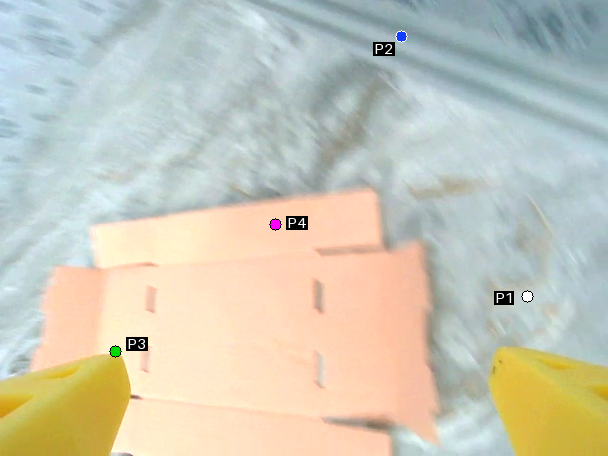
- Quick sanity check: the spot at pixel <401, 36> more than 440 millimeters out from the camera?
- no
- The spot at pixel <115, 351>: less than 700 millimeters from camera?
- yes
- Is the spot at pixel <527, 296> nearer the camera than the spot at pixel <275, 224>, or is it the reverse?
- the spot at pixel <527, 296>
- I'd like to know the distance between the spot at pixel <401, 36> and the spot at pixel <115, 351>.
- about 331 millimeters
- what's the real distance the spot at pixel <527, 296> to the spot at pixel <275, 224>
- about 163 millimeters
